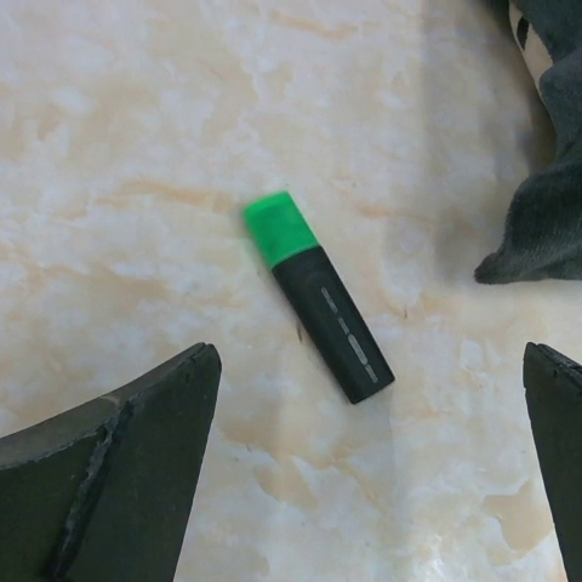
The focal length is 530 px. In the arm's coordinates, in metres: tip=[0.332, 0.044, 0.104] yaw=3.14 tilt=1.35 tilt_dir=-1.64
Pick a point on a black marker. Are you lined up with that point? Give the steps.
Black marker: pixel (309, 281)
Where the gripper would land if lowered vertically: (307, 427)
Error right in the image ≈ -0.006 m
Error up in the image ≈ 0.061 m
Image right, in the arm's axes = (cos(yaw), sin(yaw)) = (cos(3.14), sin(3.14)) = (-1.000, 0.002)
Image up, in the arm's axes = (-sin(yaw), cos(yaw)) = (-0.002, -1.000)
Move = error right · image right + error up · image up = -0.006 · (-1.000, 0.002) + 0.061 · (-0.002, -1.000) = (0.006, -0.061) m
New position = tip + move = (0.332, 0.044) + (0.006, -0.061) = (0.338, -0.017) m
Distance to move = √(0.006² + (-0.061)²) = 0.061 m
Lined up (within 0.02 m)? 0.061 ≥ 0.02, so no
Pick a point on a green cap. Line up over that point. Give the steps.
Green cap: pixel (273, 218)
Where the gripper would land if lowered vertically: (307, 427)
Error right in the image ≈ -0.025 m
Error up in the image ≈ 0.090 m
Image right, in the arm's axes = (cos(yaw), sin(yaw)) = (cos(3.14), sin(3.14)) = (-1.000, 0.002)
Image up, in the arm's axes = (-sin(yaw), cos(yaw)) = (-0.002, -1.000)
Move = error right · image right + error up · image up = -0.025 · (-1.000, 0.002) + 0.090 · (-0.002, -1.000) = (0.025, -0.090) m
New position = tip + move = (0.332, 0.044) + (0.025, -0.090) = (0.357, -0.046) m
Distance to move = √(0.025² + (-0.090)²) = 0.093 m
Lined up before moving (within 0.02 m)? 0.093 ≥ 0.02, so no
